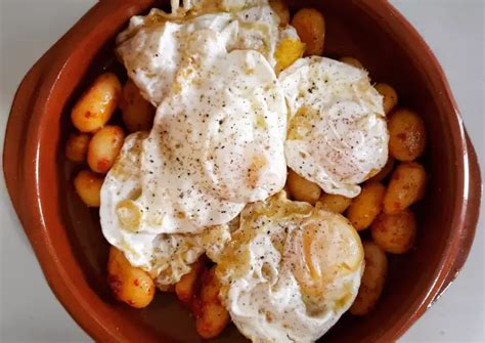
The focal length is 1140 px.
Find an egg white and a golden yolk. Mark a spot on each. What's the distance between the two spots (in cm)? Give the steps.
Egg white: at (334, 124), depth ≈ 64.0 cm
Golden yolk: at (324, 256), depth ≈ 63.5 cm
Difference across the image ≈ 7.4 cm
Depth difference = 64.0 − 63.5 = 0.5 cm
Total distance = √(difference across the image² + depth difference²) = √(7.4² + 0.5²) = 7.4 cm
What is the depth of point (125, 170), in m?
0.643
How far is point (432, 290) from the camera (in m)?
0.625
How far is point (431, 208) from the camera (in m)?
0.651
